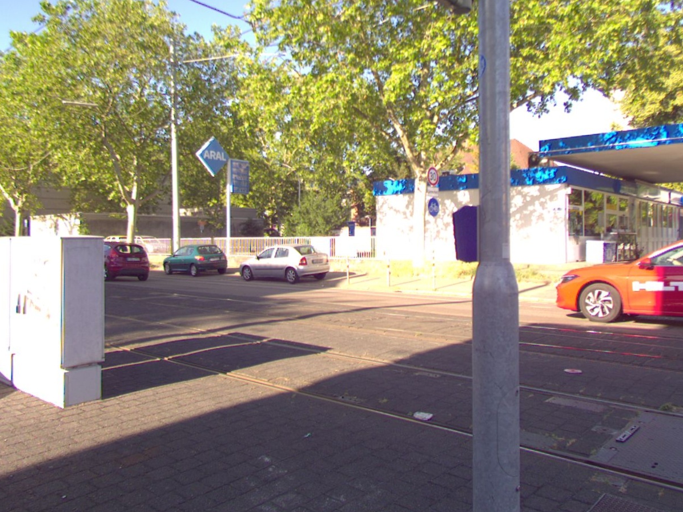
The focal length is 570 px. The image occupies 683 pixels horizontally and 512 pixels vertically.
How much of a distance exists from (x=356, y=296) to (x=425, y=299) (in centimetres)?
186

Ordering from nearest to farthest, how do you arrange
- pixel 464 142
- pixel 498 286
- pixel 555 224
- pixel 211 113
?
1. pixel 498 286
2. pixel 464 142
3. pixel 555 224
4. pixel 211 113

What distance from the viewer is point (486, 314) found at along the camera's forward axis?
10813mm

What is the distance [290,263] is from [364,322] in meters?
12.1

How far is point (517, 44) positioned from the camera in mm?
1905

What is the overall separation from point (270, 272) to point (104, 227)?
29856 millimetres

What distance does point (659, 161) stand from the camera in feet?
81.2

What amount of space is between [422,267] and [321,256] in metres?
3.87

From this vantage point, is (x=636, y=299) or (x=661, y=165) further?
(x=661, y=165)

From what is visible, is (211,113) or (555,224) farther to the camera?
(211,113)

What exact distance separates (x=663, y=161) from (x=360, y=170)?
120 feet

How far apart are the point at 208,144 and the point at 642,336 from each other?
28771 millimetres

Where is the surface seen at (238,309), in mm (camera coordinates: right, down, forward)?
(-2074, 1041, 11580)

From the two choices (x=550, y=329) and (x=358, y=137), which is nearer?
(x=550, y=329)

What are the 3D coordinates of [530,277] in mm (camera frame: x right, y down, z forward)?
(6167, 664, 18620)

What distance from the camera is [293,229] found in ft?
120

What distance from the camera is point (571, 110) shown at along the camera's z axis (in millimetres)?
20384

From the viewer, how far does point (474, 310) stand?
11.7 meters

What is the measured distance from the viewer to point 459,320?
31.7ft

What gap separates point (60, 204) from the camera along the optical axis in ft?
223

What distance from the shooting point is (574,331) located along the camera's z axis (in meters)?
8.51

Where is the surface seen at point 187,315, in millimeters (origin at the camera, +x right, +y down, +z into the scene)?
(-2856, 1077, 10595)

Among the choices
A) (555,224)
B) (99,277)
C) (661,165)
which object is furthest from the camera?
(661,165)
